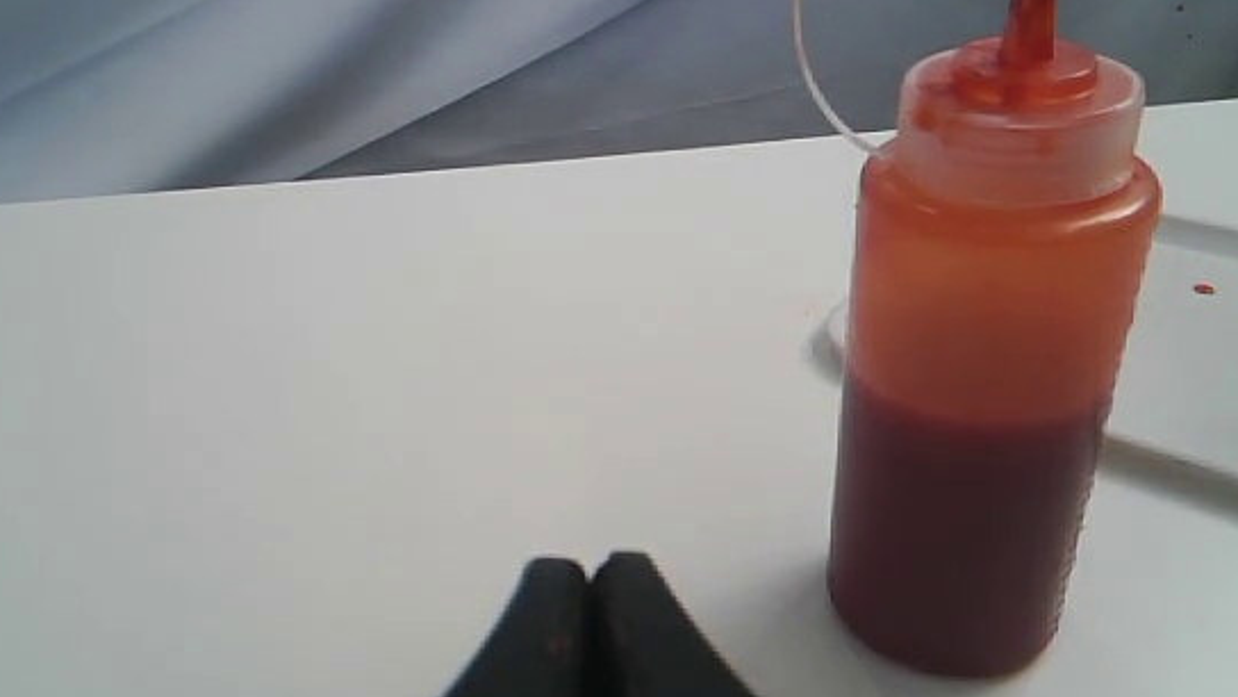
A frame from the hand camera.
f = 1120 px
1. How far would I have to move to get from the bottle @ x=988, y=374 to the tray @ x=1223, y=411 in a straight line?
22.5 centimeters.
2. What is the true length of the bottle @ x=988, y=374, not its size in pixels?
19.4 centimeters.
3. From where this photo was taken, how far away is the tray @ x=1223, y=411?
45.1 centimeters.
